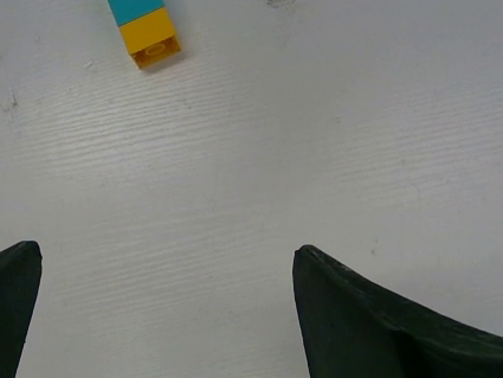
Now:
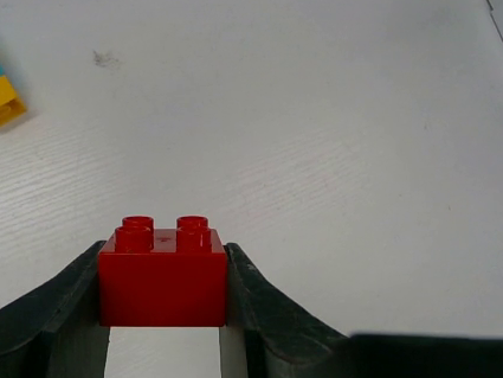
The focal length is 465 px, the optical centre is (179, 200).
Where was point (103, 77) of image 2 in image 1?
[274, 21]
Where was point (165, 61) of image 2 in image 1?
[352, 8]
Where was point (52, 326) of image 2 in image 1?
on the gripper
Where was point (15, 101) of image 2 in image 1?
[172, 39]
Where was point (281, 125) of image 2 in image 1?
[487, 108]
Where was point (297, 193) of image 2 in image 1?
[489, 198]
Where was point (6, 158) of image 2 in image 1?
[151, 101]
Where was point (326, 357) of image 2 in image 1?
on the gripper
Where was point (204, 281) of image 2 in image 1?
moved
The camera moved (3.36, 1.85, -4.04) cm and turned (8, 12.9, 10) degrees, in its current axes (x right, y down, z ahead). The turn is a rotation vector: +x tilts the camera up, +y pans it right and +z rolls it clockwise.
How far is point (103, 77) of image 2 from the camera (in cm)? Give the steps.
Same point in image 1: (274, 21)
Lens distortion: small
Corrected for the turn = (274, 21) rotated by (-8, -12.9, -10) degrees = (142, 90)
Shift in x = 142 - 103 = 39 px
Pixels from centre = 142 - 179 = -37 px
Depth = (focal length · move right - pixels from centre · move ahead) / shift = (465 · 3.36 - (-37) · (-4.04)) / 39 = (1562.4 - 149.48) / 39 = 1412.92 / 39 = 36.2 cm
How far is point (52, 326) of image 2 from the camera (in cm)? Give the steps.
Same point in image 1: it moves with the camera, so can't triangulate
Depth ≈ 8.1 cm
